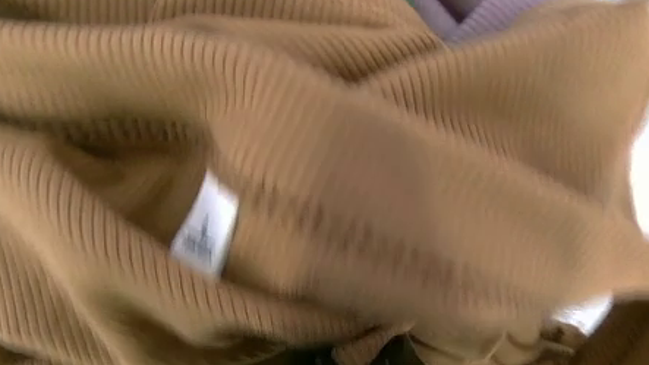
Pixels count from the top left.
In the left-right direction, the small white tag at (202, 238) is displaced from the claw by 0.026 m to the left.
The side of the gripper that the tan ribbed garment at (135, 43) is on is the left.
